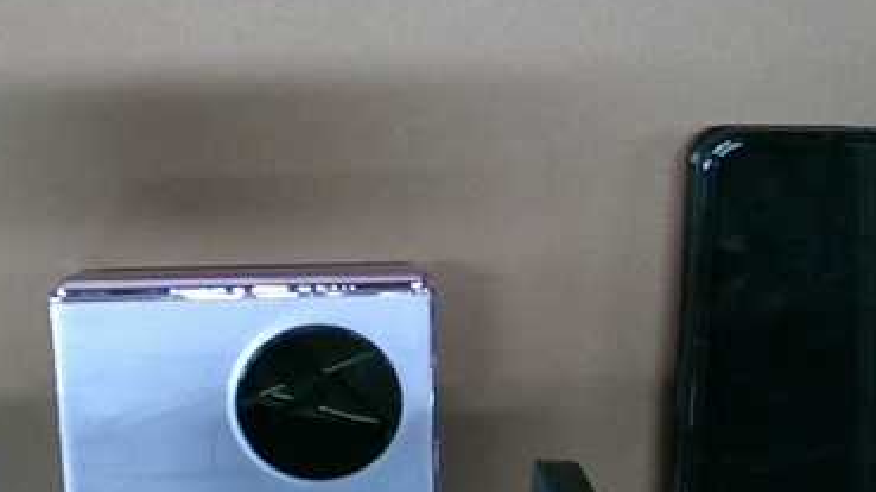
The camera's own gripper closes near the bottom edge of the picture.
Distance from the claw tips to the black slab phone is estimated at 0.125 m.
